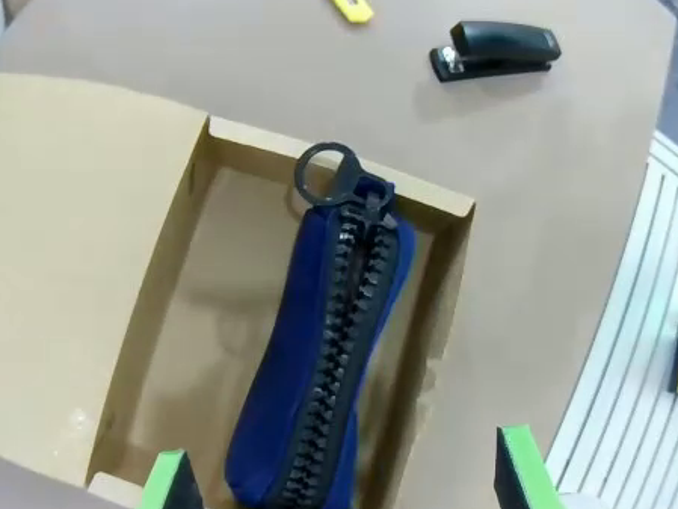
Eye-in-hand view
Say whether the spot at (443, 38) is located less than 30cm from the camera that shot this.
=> Nope.
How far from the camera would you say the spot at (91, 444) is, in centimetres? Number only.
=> 26.8
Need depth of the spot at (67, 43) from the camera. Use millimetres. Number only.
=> 391
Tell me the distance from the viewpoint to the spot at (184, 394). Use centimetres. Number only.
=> 35.8
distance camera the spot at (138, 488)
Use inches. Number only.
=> 10.6
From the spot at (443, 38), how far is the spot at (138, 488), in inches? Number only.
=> 15.0
